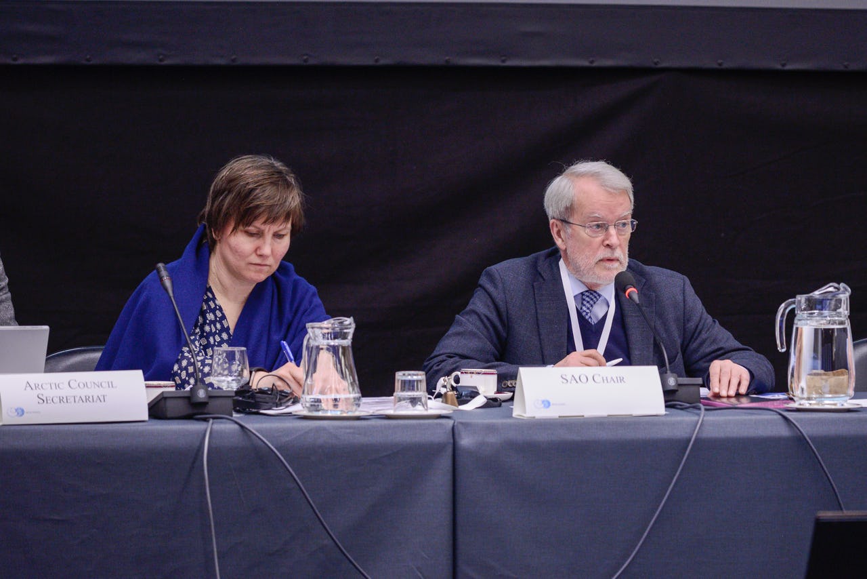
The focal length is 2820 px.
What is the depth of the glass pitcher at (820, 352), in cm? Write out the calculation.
Opposite edges: (830, 283), (836, 406)
Actual size across the line of sight ≈ 24.8 cm
Size in the image = sqrt((836 - 830)^2 + (406 - 283)^2) = 123 px
Distance from the camera = focal length * actual size / size in the image = 2820 * 24.8 / 123 = 568.6 cm
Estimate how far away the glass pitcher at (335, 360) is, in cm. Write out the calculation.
Opposite edges: (332, 318), (332, 414)
Actual size across the line of sight ≈ 18.6 cm
Size in the image = 414 - 318 = 96 px
Distance from the camera = focal length * actual size / size in the image = 2820 * 18.6 / 96 = 546.4 cm
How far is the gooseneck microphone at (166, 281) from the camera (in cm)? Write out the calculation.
Opposite edges: (163, 263), (200, 405)
Actual size across the line of sight ≈ 28.5 cm
Size in the image = sqrt((200 - 163)^2 + (405 - 263)^2) = 147 px
Distance from the camera = focal length * actual size / size in the image = 2820 * 28.5 / 147 = 546.7 cm
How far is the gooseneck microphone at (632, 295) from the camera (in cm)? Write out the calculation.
Opposite edges: (618, 272), (675, 392)
Actual size across the line of sight ≈ 27.7 cm
Size in the image = sqrt((675 - 618)^2 + (392 - 272)^2) = 133 px
Distance from the camera = focal length * actual size / size in the image = 2820 * 27.7 / 133 = 587.3 cm
